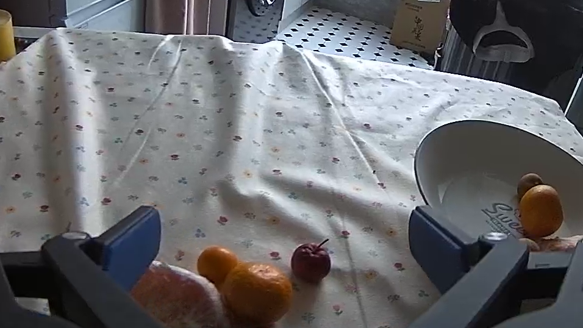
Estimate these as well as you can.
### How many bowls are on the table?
There is one bowl on the table.

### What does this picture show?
A gripper hovers over a table with a flowered cloth, where some fruit lies loose and more sits in a pale bowl.

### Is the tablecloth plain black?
No, it's off-white with small flowers.

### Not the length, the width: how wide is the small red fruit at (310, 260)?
2.6 cm

